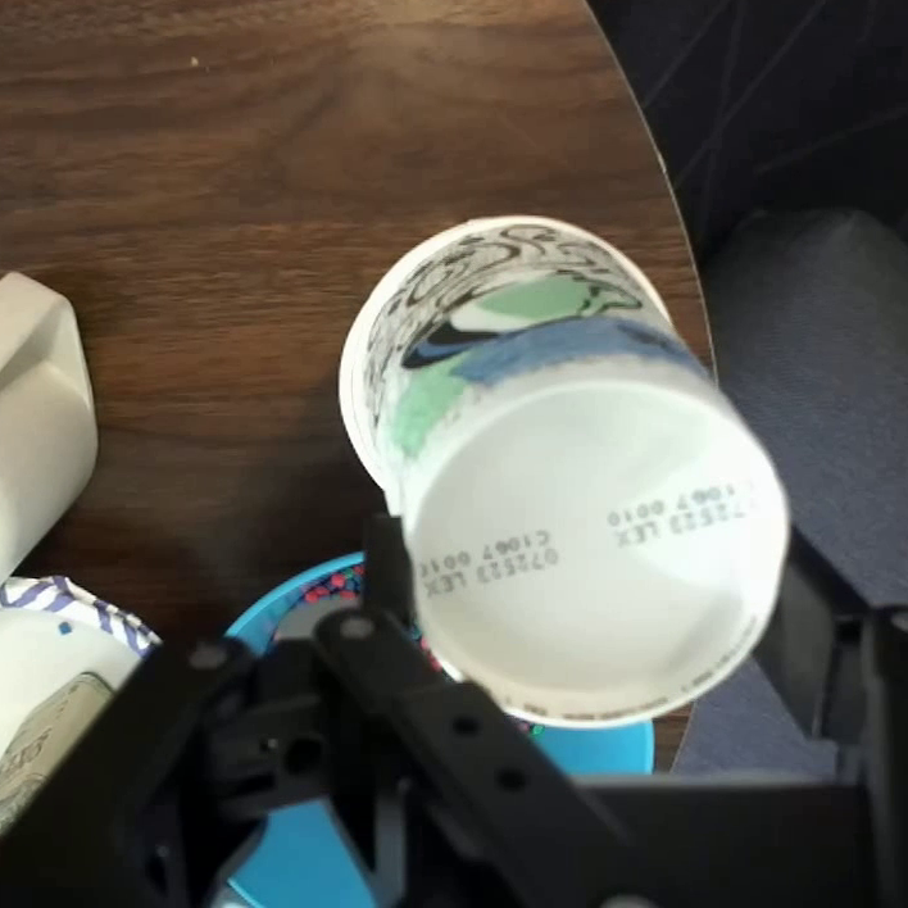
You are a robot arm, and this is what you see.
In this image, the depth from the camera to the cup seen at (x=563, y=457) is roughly 15.1 cm.
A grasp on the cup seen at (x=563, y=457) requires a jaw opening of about 5.5 cm.
